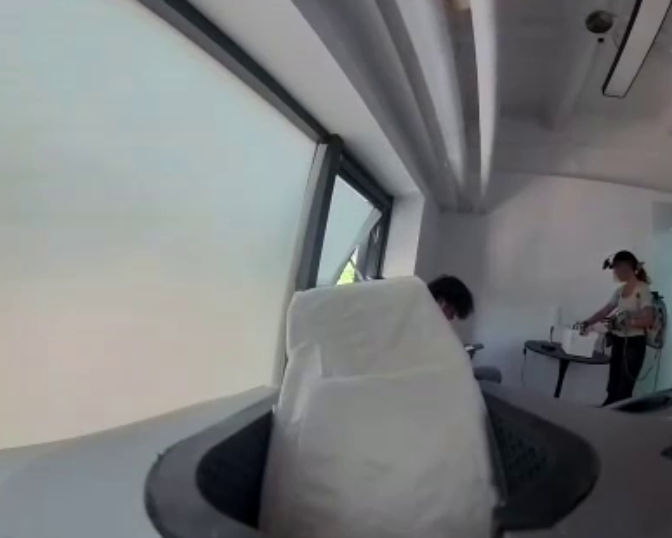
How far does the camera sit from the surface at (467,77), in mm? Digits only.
1890
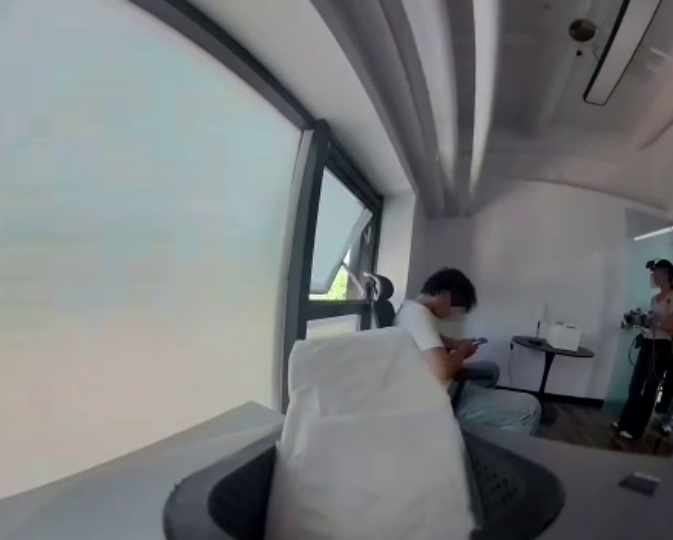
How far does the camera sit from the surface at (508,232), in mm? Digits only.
2093
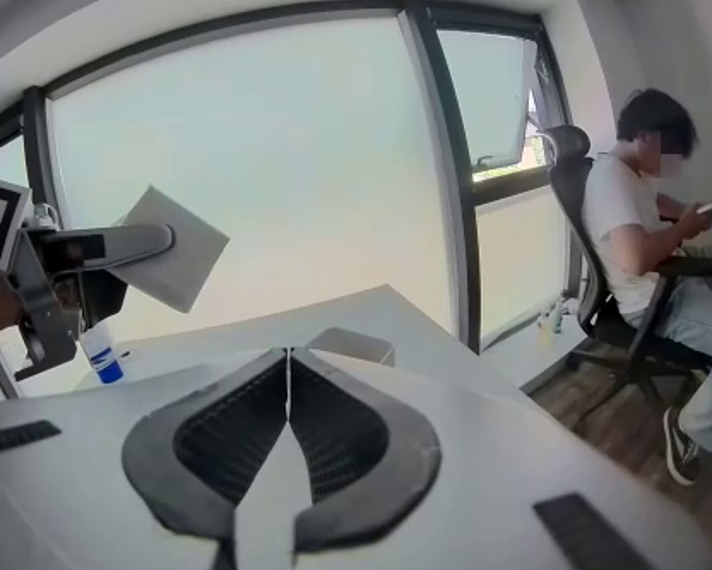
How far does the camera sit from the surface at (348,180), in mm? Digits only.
934
